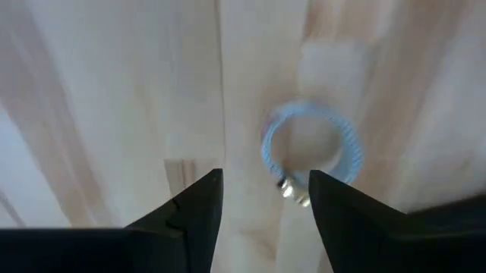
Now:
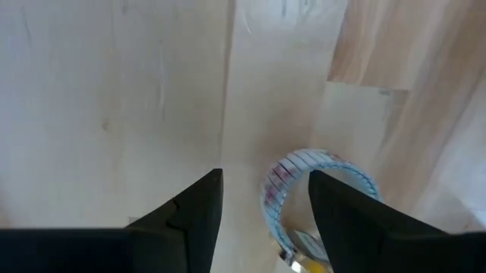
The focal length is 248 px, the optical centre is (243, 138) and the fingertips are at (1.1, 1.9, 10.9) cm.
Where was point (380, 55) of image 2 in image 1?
[350, 13]
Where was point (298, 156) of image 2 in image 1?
[285, 106]
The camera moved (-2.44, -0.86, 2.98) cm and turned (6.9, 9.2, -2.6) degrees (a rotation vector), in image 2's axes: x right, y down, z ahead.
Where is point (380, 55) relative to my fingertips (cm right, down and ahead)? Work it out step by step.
Match in image 1: (350, 13)
Lens distortion: small
Corrected for the turn = (350, 13) rotated by (-6.9, -9.2, 2.6) degrees = (306, 57)
Shift in x = 306 − 380 = -74 px
Pixels from centre = 306 − 243 = 63 px
Depth = (focal length × move right − pixels from centre × move ahead) / shift = (248 × (-2.44) − 63 × 2.98) / (-74) = (-605.12 − 187.74) / (-74) = -792.86 / (-74) = 10.7 cm
Right of the camera = (x − centre x) × depth / focal length = (380 − 243) × 10.7 / 248 = 5.9 cm
Down from the camera = (y − centre y) × depth / focal length = (55 − 138) × 10.7 / 248 = -3.6 cm
Offset = (right, down, depth) − fingertips = (5.9, -3.6, 10.7) − (1.1, 1.9, 10.9) = (4.8, -5.5, -0.2) cm
Between the fingers? no
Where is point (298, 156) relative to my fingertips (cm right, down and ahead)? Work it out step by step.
Match in image 1: (285, 106)
Lens distortion: small
Corrected for the turn = (285, 106) rotated by (-6.9, -9.2, 2.6) degrees = (245, 137)
Shift in x = 245 − 298 = -53 px
Pixels from centre = 245 − 243 = 2 px
Depth = (focal length × move right − pixels from centre × move ahead) / shift = (248 × (-2.44) − 2 × 2.98) / (-53) = (-605.12 − 5.96) / (-53) = -611.08 / (-53) = 11.5 cm
Right of the camera = (x − centre x) × depth / focal length = (298 − 243) × 11.5 / 248 = 2.6 cm
Down from the camera = (y − centre y) × depth / focal length = (156 − 138) × 11.5 / 248 = 0.8 cm
Offset = (right, down, depth) − fingertips = (2.6, 0.8, 11.5) − (1.1, 1.9, 10.9) = (1.5, -1.1, 0.6) cm
Between the fingers? maybe
